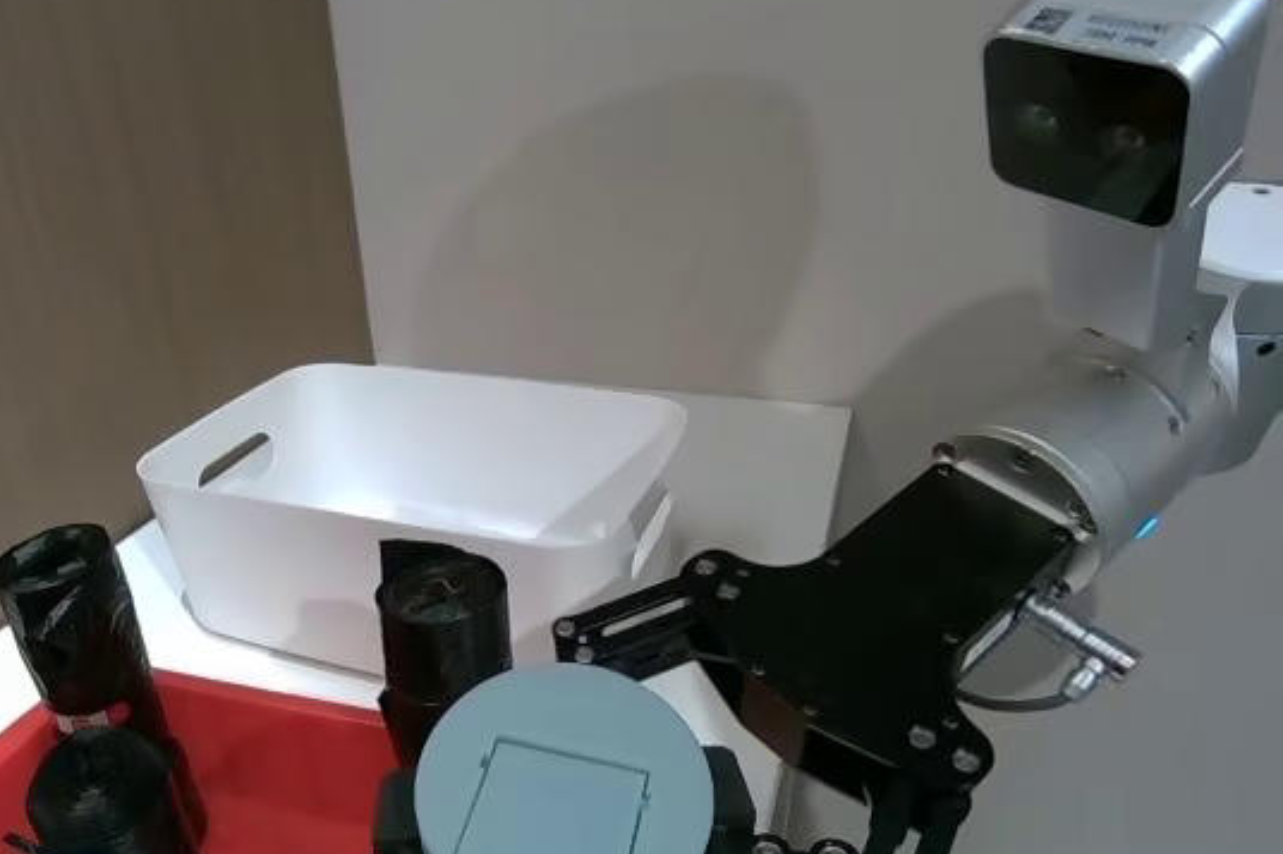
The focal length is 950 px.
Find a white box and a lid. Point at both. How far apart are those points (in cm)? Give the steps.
White box: pixel (448, 489), depth ≈ 69.9 cm
Lid: pixel (563, 836), depth ≈ 15.6 cm
Difference across the image ≈ 8.3 cm
Depth difference = 69.9 − 15.6 = 54.3 cm
Distance = √(difference across the image² + depth difference²) = √(8.3² + 54.3²) = 54.9 cm
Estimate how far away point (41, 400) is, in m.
0.626
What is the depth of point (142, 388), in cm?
70.9
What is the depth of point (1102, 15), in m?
0.172
